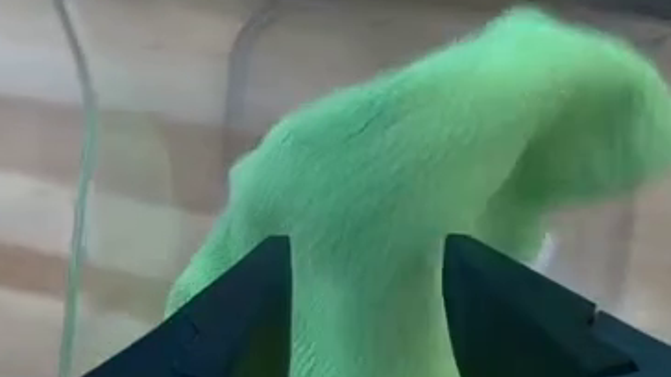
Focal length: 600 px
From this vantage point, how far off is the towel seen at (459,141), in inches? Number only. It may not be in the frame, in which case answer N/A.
4.9

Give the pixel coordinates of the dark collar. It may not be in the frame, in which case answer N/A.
N/A

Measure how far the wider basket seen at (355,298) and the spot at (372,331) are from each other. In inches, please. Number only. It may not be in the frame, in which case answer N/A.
N/A

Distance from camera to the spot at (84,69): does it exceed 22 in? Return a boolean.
False

